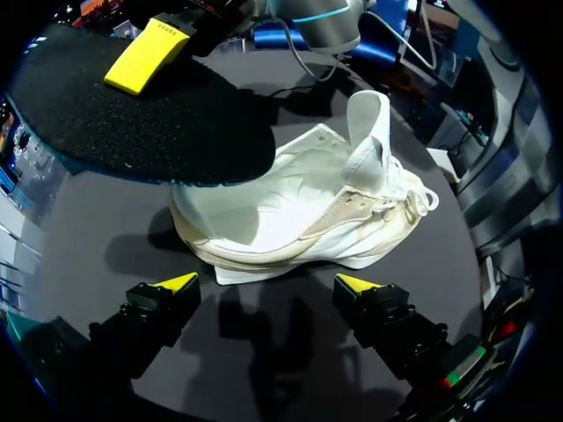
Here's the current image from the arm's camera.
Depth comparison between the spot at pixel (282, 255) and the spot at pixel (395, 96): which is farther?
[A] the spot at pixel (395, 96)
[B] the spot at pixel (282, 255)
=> [A]
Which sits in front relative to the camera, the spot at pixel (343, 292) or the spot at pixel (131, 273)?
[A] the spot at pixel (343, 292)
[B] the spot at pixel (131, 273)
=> [A]
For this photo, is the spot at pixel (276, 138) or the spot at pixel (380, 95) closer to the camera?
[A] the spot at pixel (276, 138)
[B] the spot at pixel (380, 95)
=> [B]
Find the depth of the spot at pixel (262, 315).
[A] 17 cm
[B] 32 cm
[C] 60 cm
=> [A]
